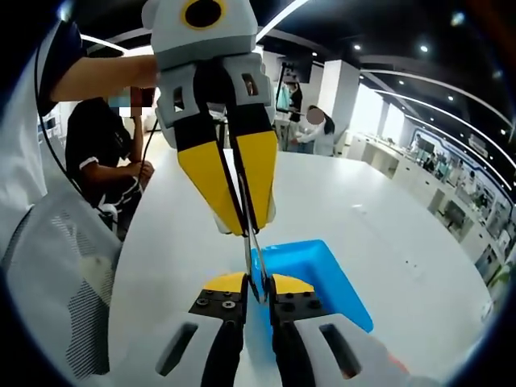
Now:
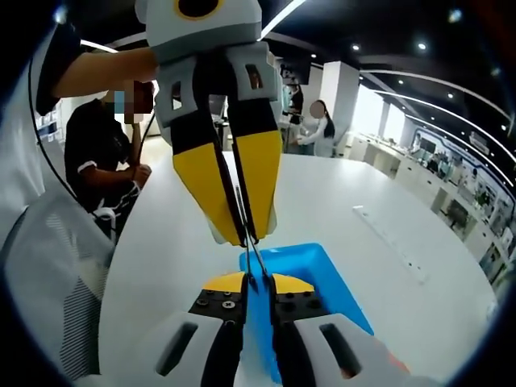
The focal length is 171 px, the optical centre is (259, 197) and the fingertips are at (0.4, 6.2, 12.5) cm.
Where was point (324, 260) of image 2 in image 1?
[327, 256]
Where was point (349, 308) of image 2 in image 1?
[353, 305]
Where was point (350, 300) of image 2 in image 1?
[354, 297]
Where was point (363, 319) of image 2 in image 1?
[366, 315]
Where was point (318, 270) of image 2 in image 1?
[322, 266]
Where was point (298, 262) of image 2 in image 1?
[302, 258]
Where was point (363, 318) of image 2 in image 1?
[366, 314]
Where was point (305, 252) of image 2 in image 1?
[308, 248]
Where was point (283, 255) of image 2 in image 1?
[285, 251]
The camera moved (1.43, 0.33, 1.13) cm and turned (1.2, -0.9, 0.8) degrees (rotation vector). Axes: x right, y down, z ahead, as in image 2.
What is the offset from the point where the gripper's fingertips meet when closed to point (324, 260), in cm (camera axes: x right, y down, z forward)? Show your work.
In image 1: (327, 256)
Lens distortion: small
With the camera's turn undone = (327, 256) rotated by (-1.2, 0.9, -0.8) degrees = (332, 259)
Parallax in x = 332 − 324 = 8 px, too small to triangulate
Estimated depth ≈ 21.8 cm
Right of the camera ≈ 9.2 cm
Down from the camera ≈ 8.8 cm
From the fingertips = (right, down, depth) − fingertips = (9.2, 8.8, 21.8) − (0.4, 6.2, 12.5) = (8.8, 2.6, 9.3) cm
Would closing now pinch that exact spot? no
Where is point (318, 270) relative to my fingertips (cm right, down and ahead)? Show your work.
In image 1: (322, 266)
Lens distortion: too large to triangulate
Estimated depth ≈ 22.4 cm
Right of the camera ≈ 8.7 cm
Down from the camera ≈ 10.7 cm
From the fingertips = (right, down, depth) − fingertips = (8.7, 10.7, 22.4) − (0.4, 6.2, 12.5) = (8.3, 4.5, 9.9) cm
Would closing now pinch that exact spot? no
